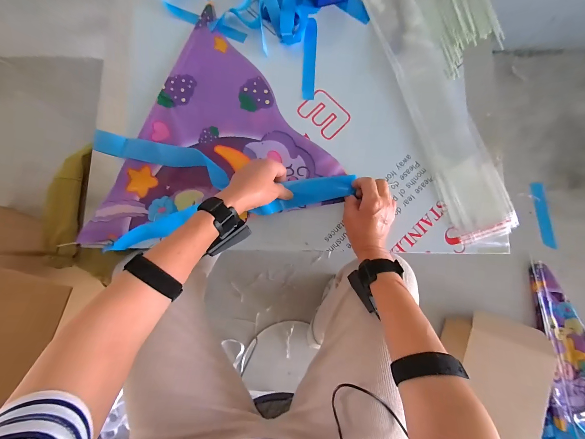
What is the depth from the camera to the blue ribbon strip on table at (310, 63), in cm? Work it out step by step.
Opposite edges: (311, 17), (307, 100)
Real size across the view ≈ 16.7 cm
Size in the image = √((311 - 307)² + (100 - 17)²) = 83 px
Focal length ≈ 250 px
Depth = focal length × real size / size in the image = 250 × 16.7 / 83 = 50.3 cm
